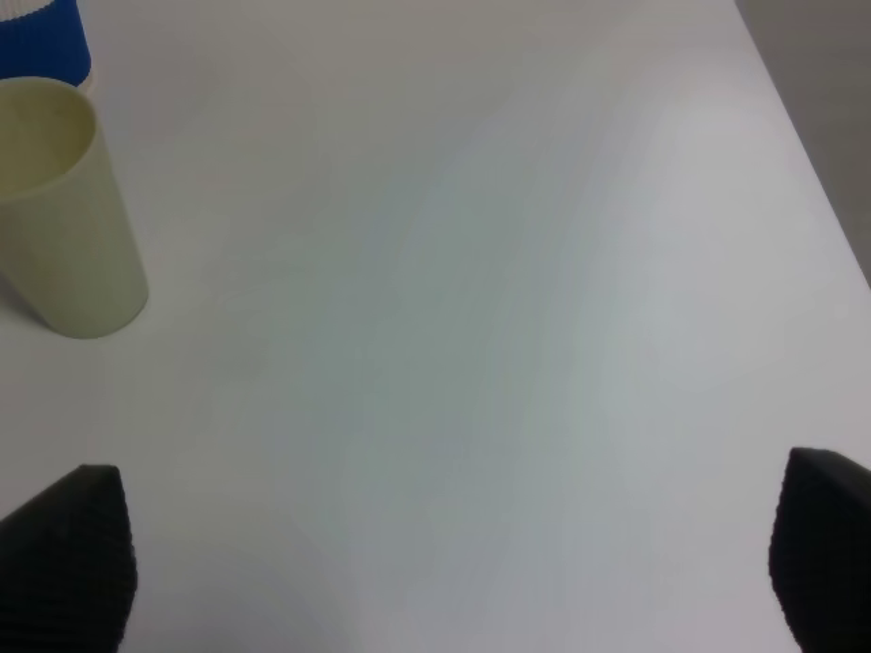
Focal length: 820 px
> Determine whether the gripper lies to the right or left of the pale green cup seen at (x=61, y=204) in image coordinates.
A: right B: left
A
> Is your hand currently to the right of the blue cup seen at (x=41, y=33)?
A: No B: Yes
B
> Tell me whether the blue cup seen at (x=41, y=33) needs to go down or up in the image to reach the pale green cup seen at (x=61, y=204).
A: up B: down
B
